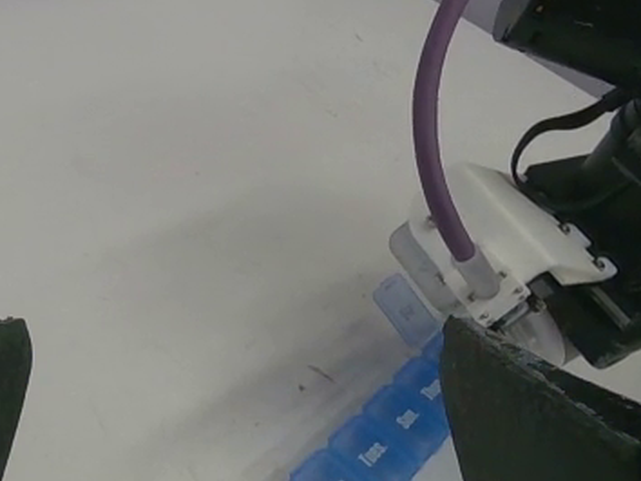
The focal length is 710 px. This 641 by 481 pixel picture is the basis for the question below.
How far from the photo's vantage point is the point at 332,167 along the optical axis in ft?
1.735

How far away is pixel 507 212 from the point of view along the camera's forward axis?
0.273m

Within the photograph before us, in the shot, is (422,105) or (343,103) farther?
(343,103)

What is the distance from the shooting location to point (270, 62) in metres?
0.619

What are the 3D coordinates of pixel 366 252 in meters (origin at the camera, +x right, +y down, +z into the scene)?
(0.029, 0.008, 0.469)

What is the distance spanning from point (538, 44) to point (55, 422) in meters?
0.262

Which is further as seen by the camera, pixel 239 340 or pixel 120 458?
pixel 239 340

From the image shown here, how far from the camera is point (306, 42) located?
661mm

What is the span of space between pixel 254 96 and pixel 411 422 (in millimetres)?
314

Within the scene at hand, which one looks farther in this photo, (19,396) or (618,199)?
(618,199)

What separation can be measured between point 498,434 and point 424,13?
71.9cm

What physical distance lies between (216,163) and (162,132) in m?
0.048

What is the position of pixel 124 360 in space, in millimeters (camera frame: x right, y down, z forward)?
(-101, 62, 356)

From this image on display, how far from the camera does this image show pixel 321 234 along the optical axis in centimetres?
47.1

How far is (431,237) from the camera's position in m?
0.278

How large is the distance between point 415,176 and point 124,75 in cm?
23.8

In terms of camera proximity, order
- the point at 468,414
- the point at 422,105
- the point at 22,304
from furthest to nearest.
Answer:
the point at 22,304
the point at 422,105
the point at 468,414

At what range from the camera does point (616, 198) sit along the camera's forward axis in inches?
11.94

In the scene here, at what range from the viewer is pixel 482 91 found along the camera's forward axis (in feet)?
2.219

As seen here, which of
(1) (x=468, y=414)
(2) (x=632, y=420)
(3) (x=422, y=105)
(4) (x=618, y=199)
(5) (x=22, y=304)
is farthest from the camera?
(5) (x=22, y=304)

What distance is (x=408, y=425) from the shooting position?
0.350m

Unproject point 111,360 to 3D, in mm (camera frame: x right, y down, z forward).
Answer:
(-107, 62, 353)

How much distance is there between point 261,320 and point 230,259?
49 millimetres
